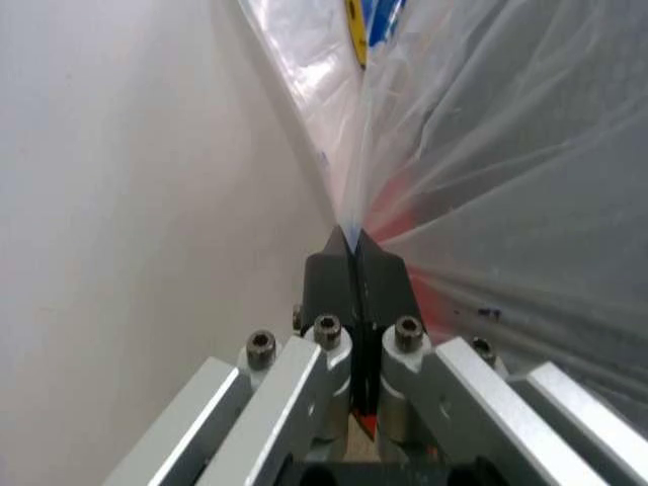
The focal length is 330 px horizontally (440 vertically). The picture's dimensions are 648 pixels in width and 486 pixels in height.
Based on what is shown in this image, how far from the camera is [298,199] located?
1.319 ft

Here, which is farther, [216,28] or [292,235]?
[292,235]

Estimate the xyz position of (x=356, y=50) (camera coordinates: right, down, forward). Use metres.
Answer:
(0.037, -0.148, 0.334)

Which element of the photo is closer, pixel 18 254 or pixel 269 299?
pixel 18 254

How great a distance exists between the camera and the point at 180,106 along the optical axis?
1.006 feet

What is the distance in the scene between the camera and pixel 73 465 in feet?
1.175

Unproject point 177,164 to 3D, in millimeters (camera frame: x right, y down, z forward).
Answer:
(-140, -58, 320)

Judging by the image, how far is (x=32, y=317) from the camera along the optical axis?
29.7cm

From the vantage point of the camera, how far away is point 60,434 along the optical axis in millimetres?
342

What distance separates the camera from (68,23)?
251 millimetres

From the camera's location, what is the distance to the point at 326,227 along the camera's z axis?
0.437m

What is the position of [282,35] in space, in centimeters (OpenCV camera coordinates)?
(-3.2, -13.0, 27.3)

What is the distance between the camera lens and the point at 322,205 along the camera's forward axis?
0.424 metres

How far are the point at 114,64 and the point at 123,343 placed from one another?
0.209 meters

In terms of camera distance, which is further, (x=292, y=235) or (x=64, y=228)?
(x=292, y=235)

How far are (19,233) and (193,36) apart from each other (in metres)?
0.194

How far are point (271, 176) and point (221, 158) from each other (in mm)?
60

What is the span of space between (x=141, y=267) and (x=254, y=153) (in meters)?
0.146

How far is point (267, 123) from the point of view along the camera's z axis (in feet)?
1.160

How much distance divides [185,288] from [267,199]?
0.117m

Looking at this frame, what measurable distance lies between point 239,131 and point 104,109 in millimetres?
118
